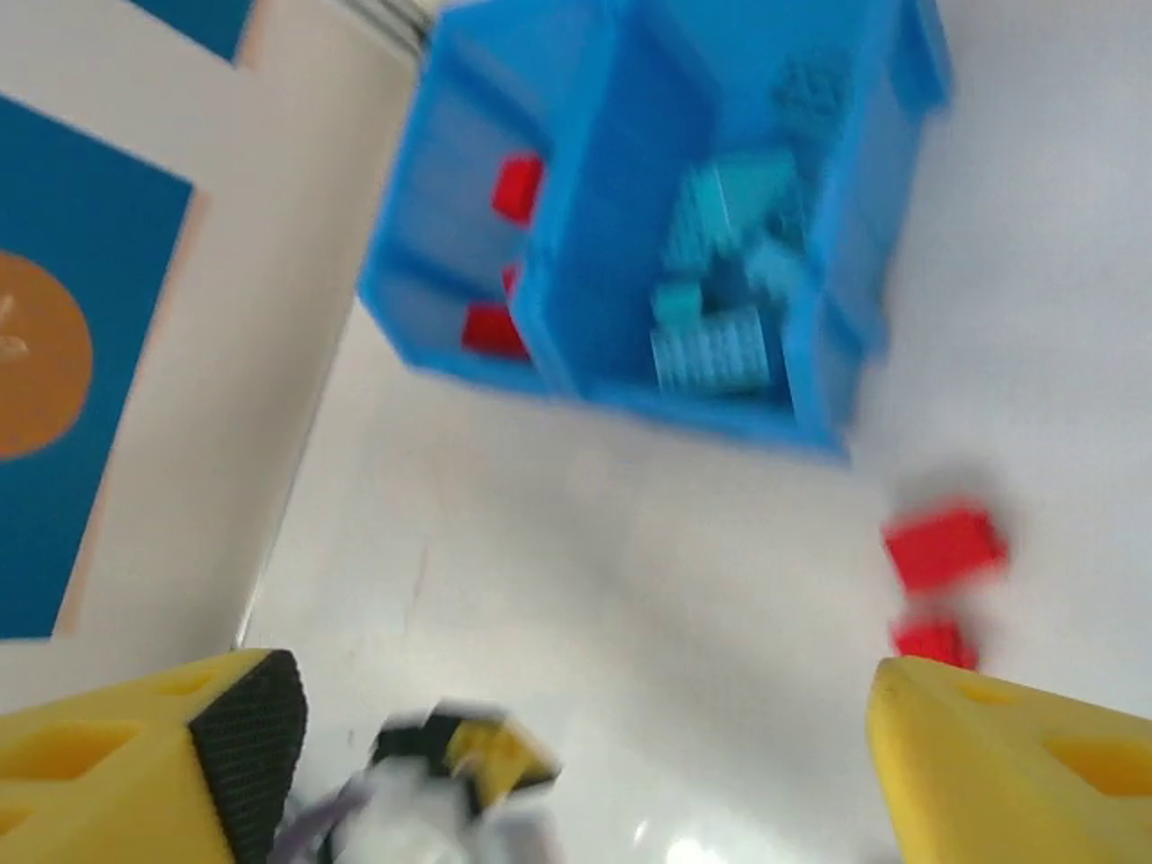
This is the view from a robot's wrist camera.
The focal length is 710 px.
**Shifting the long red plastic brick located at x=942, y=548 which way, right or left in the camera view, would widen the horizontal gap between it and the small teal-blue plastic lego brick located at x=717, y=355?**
Right

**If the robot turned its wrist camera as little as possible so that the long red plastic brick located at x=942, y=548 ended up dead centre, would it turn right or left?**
Right

